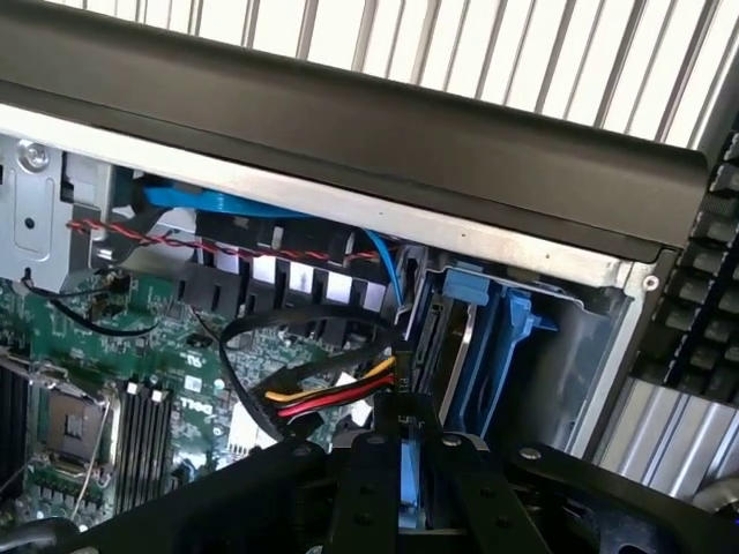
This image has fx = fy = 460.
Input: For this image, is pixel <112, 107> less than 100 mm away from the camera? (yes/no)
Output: No.
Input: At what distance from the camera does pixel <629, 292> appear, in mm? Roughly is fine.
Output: From the lens, pixel <629, 292> is about 148 mm away.
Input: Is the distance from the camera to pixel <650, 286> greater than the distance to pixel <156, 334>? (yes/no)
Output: No.
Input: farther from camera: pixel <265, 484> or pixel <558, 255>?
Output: For pixel <265, 484> versus pixel <558, 255>, the deeper object is pixel <558, 255>.
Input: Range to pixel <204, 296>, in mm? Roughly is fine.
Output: The distance between the lens and pixel <204, 296> is 253 mm.
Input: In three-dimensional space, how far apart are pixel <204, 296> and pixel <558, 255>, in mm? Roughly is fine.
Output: The actual distance between pixel <204, 296> and pixel <558, 255> is close to 187 mm.
